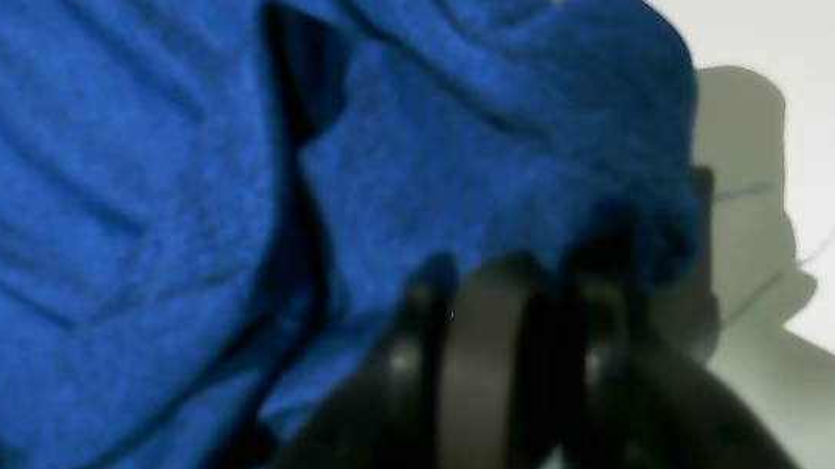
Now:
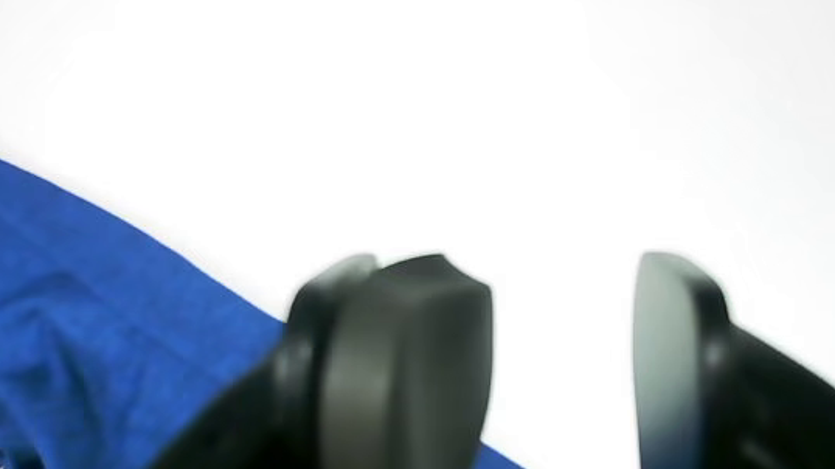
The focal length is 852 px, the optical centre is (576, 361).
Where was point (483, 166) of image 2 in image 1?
out of view
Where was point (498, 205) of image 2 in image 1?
out of view
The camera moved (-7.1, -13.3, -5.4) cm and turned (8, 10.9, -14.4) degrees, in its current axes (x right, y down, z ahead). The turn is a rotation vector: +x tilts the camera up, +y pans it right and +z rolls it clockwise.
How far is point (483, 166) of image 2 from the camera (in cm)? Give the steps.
In image 1: out of view, so can't triangulate
Estimated depth ≈ 29.7 cm
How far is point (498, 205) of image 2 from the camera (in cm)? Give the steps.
In image 1: out of view, so can't triangulate
Estimated depth ≈ 29.0 cm
